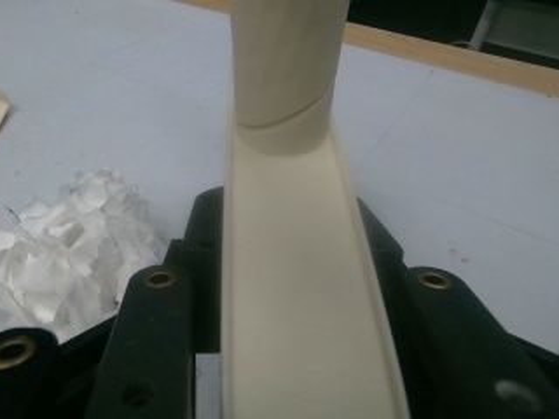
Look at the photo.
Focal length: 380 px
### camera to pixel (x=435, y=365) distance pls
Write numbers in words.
six centimetres

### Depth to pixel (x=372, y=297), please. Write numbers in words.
seven centimetres

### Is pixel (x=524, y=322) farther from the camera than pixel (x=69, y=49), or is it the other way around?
pixel (x=69, y=49)

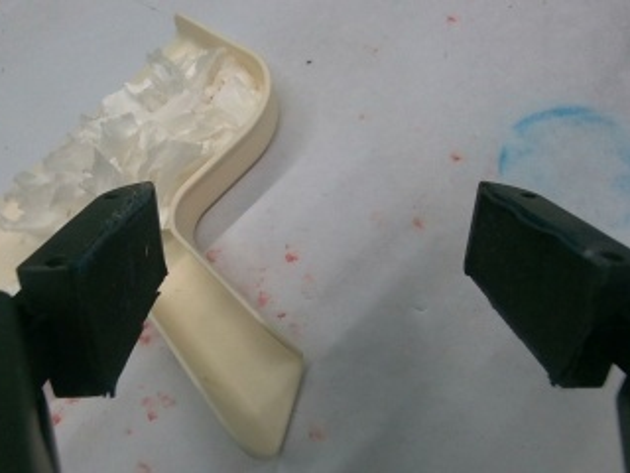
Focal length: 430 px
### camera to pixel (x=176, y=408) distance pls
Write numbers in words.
fourteen centimetres

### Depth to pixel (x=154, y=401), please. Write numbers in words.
fourteen centimetres

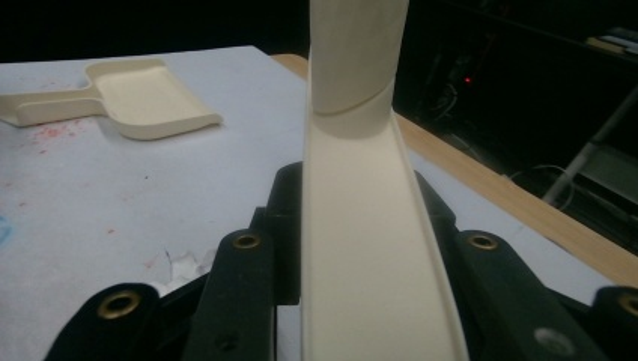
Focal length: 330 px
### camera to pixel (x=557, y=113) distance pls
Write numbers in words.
one hundred thirty-nine centimetres

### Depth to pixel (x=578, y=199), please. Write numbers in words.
one hundred forty-two centimetres

